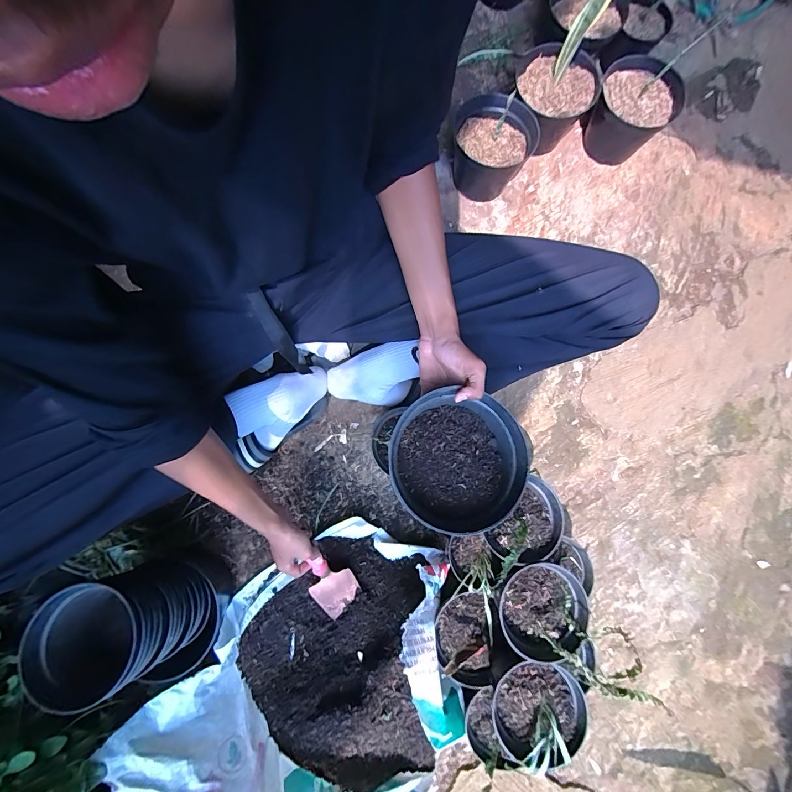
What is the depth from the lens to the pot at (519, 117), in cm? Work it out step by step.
Edges: (485, 94), (485, 202)
Actual size across the view ≈ 24.1 cm
Size in pixels = 202 − 94 = 108 px
Focal length ≈ 370 px
Distance from the camera = focal length × actual size ÷ size in pixels = 370 × 24.1 ÷ 108 = 82.6 cm
